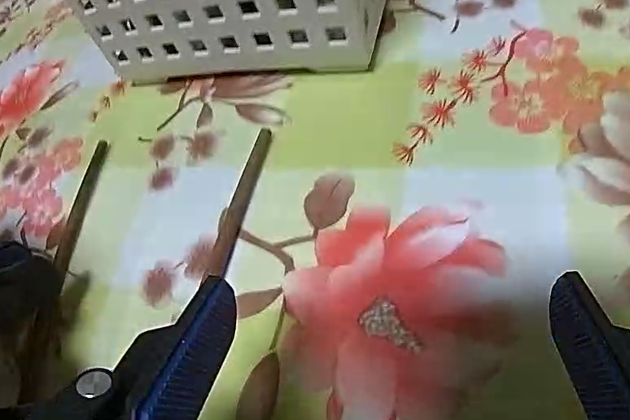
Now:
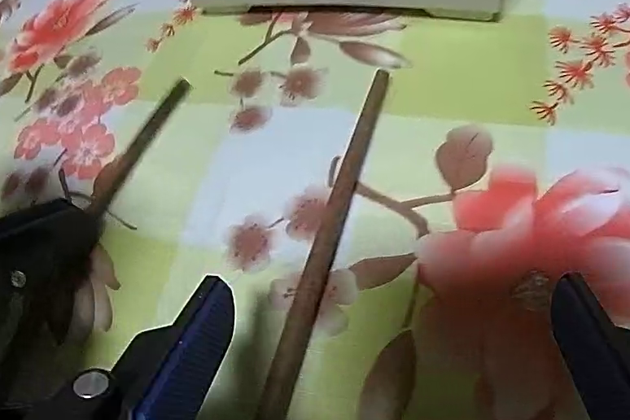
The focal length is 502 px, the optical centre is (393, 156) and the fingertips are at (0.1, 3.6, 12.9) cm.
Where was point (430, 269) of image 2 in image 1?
[293, 299]
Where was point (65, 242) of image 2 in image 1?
[24, 288]
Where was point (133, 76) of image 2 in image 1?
[77, 145]
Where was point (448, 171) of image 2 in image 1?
[312, 214]
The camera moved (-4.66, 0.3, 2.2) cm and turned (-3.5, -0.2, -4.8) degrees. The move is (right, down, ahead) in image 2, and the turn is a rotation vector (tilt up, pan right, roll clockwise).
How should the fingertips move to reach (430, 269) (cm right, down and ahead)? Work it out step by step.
In image 1: (293, 299)
Lens distortion: small
Corrected for the turn = (293, 299) rotated by (3.5, 0.2, 4.8) degrees = (286, 258)
Parallax in x = 286 - 430 = -144 px
Pixels from centre = 286 - 393 = -107 px
Depth = (focal length * move right - pixels from centre * move ahead) / parallax = (502 * (-4.66) - (-107) * 2.2) / (-144) = (-2339.32 - (-235.4)) / (-144) = -2103.92 / (-144) = 14.6 cm
Right of the camera = (x - centre x) * depth / focal length = (430 - 393) * 14.6 / 502 = 1.1 cm
Down from the camera = (y - centre y) * depth / focal length = (269 - 156) * 14.6 / 502 = 3.3 cm
From the fingertips = (right, down, depth) - fingertips = (1.1, 3.3, 14.6) - (0.1, 3.6, 12.9) = (1.0, -0.3, 1.7) cm
Would closing now pinch that exact spot? no
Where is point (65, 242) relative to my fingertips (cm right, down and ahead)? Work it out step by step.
In image 1: (24, 288)
Lens distortion: too large to triangulate
Depth ≈ 14.1 cm
Right of the camera ≈ -11.1 cm
Down from the camera ≈ 2.9 cm
From the fingertips = (right, down, depth) - fingertips = (-11.1, 2.9, 14.1) - (0.1, 3.6, 12.9) = (-11.2, -0.7, 1.2) cm
Would closing now pinch that exact spot? no
